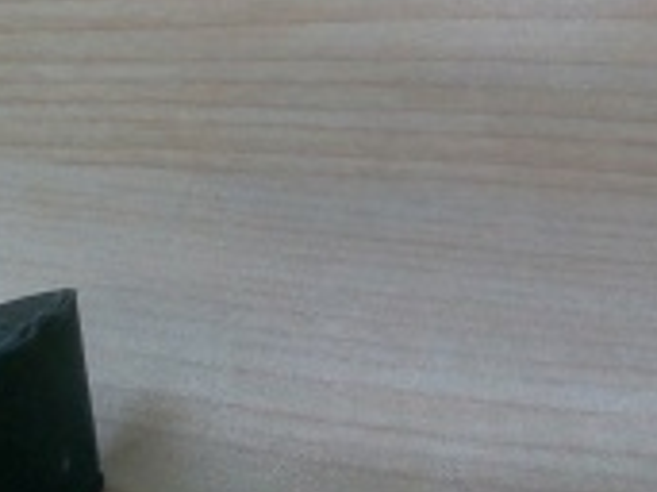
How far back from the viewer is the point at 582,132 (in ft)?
0.375

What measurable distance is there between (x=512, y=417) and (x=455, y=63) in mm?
53

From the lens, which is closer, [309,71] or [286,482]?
[286,482]

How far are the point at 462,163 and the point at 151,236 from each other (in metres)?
0.043

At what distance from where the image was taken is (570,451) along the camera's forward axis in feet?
0.308

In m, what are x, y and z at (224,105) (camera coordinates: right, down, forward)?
(-0.014, -0.020, 0.123)

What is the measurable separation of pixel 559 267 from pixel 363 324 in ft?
0.086

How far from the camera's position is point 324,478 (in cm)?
9.6

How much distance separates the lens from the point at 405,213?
0.365 ft

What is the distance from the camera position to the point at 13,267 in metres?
0.114

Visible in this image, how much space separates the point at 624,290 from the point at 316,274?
3.9cm

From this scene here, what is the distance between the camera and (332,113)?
0.120m

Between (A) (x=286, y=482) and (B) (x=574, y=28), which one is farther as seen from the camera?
(B) (x=574, y=28)

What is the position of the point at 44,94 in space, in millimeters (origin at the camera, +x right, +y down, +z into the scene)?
(-41, -22, 127)

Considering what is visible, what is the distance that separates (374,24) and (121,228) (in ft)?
0.157

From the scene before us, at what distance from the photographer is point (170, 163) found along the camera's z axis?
0.119 metres

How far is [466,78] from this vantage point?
0.121 metres

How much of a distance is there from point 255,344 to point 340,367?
0.011m

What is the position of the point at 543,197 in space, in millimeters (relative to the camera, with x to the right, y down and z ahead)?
(29, -6, 110)

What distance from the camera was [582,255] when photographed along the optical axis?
10.5 centimetres

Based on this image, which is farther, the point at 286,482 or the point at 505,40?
the point at 505,40
